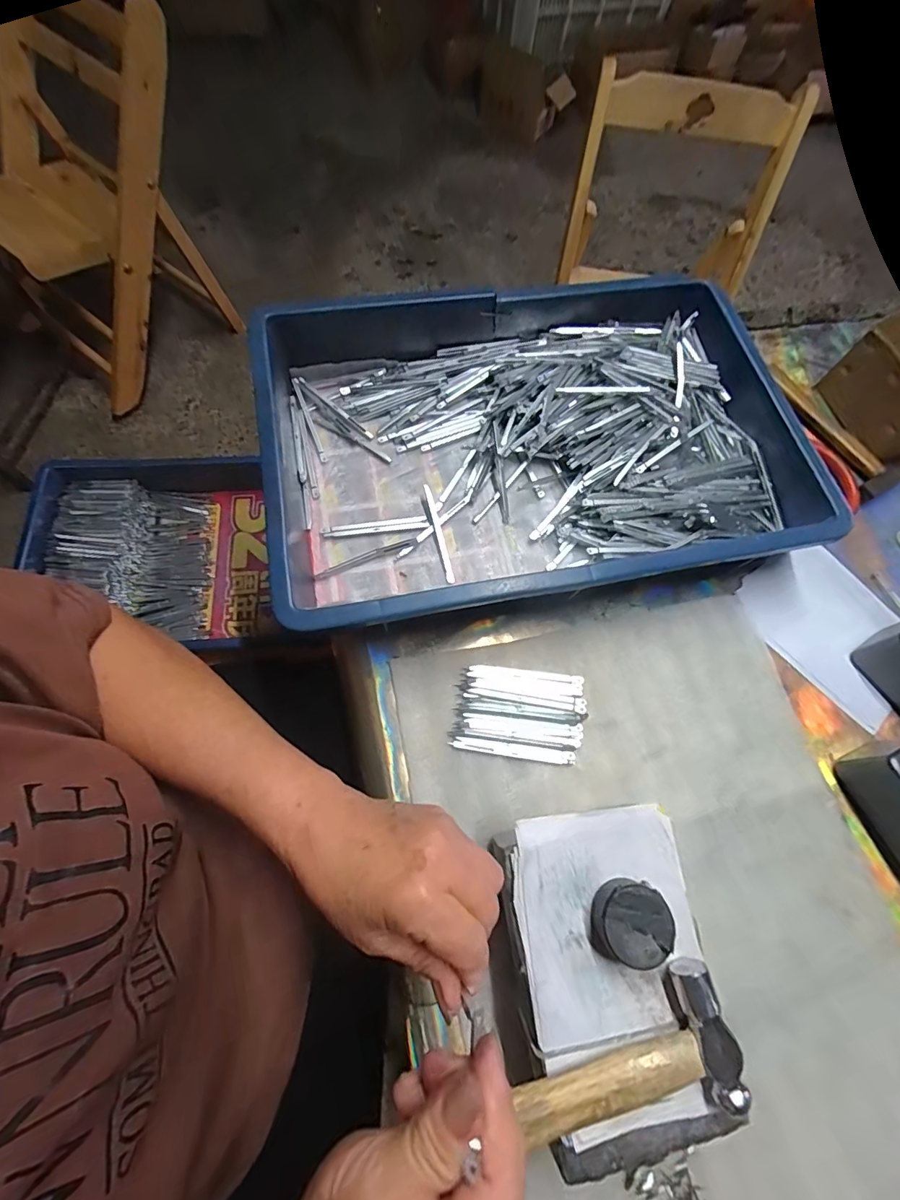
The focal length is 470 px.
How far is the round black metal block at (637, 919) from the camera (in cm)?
25.9
